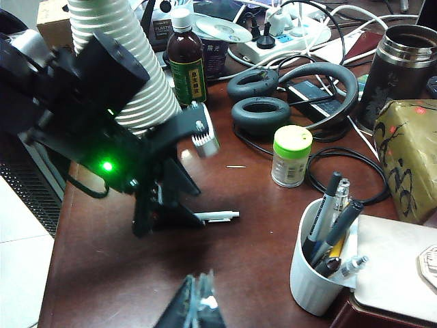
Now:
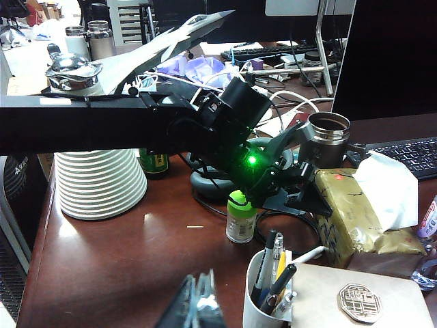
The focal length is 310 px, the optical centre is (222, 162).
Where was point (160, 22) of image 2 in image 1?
out of view
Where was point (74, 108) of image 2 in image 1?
moved
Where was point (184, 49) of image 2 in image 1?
out of view
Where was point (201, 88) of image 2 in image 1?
[246, 5]
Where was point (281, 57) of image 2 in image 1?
out of view
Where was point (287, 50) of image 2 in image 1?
out of view
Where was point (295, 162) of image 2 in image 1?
[361, 93]
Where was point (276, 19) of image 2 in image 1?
out of view
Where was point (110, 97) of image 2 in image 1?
moved
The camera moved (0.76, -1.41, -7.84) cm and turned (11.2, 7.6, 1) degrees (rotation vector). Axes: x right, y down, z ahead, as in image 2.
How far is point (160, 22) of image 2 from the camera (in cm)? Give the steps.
Same point in image 1: out of view, so can't triangulate
Estimated depth ≈ 248.2 cm
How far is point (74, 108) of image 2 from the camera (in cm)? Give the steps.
Same point in image 1: it moved, so can't triangulate
Estimated depth ≈ 29.7 cm
